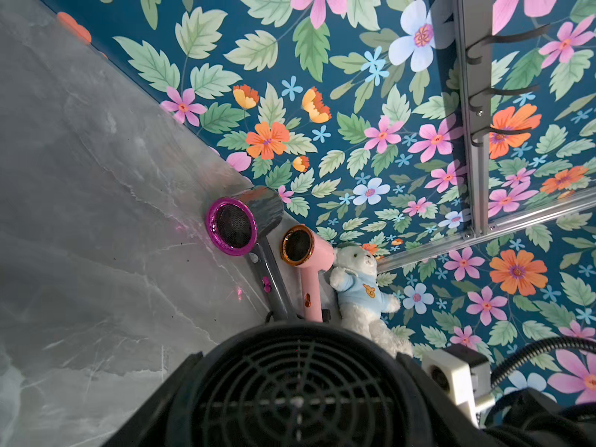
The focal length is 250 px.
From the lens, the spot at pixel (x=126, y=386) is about 21.2cm away.
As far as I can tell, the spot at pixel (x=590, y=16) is 32.1cm from the camera.
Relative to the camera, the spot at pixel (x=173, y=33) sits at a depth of 30.6cm.
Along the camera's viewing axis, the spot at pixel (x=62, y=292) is 19.8cm out.
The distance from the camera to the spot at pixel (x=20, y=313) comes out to 17.6cm.
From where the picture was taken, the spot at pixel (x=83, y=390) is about 18.9cm away.
